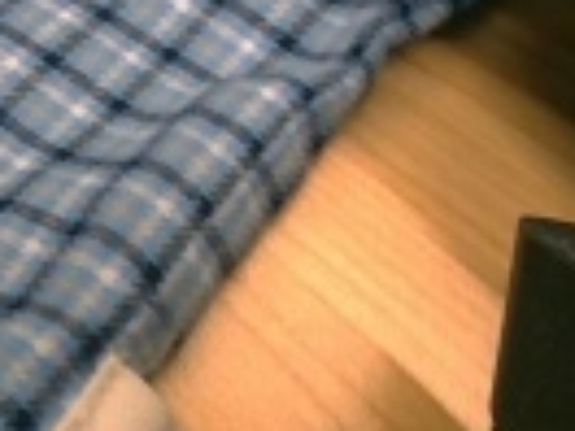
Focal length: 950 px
Give me the depth of the spot at (28, 224). I need it in mm. -> 110
I want to know how far the spot at (19, 385) is from the camera. I need it in mm. -> 100
need distance the spot at (298, 176) to the spot at (446, 241)
I need it in mm. -> 20
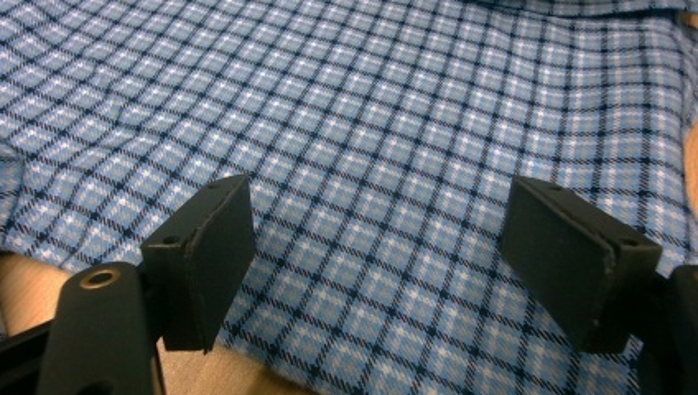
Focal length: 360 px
Give me the depth of the spot at (366, 316). I need it in mm. -> 132
I want to know how far the spot at (117, 191) is from the camera. I need it in mm. -> 155
need distance the spot at (86, 22) to the spot at (209, 295)
I need it in mm. -> 200
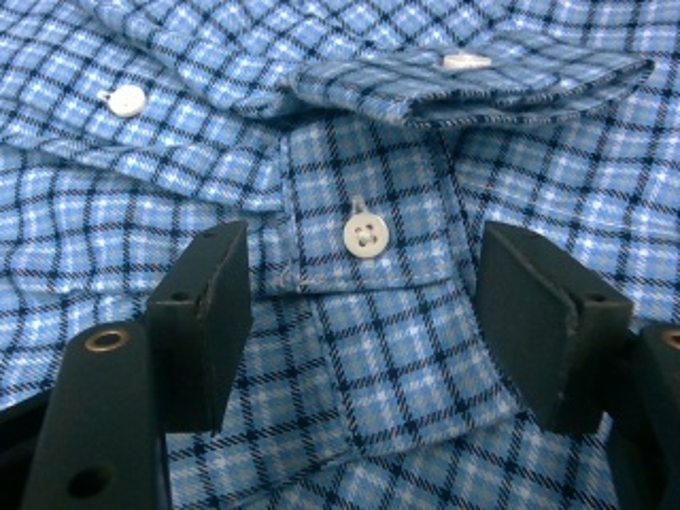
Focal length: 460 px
Give me the depth of the spot at (317, 321). I need it in mm. -> 145
I want to know how far the spot at (1, 54) is from the camera. I need it in mm. -> 166
need distance the spot at (311, 309) to the spot at (649, 192)
I need it in mm. -> 112
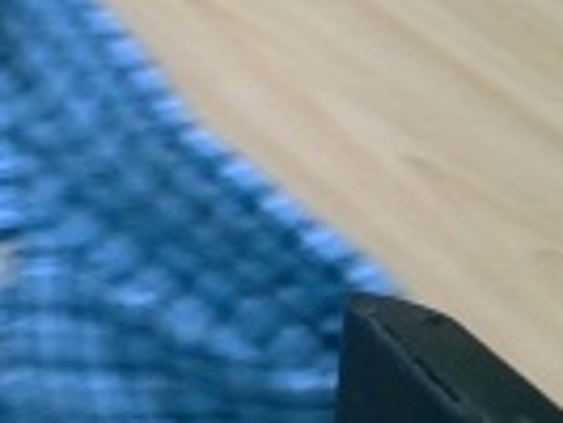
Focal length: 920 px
Give me the depth of the spot at (332, 69). I need it in mm. -> 261
I want to know how far the spot at (129, 298) is from the camera. I need it in mm. -> 178
need distance the spot at (27, 344) to the spot at (374, 319)
I need it in mm. -> 90
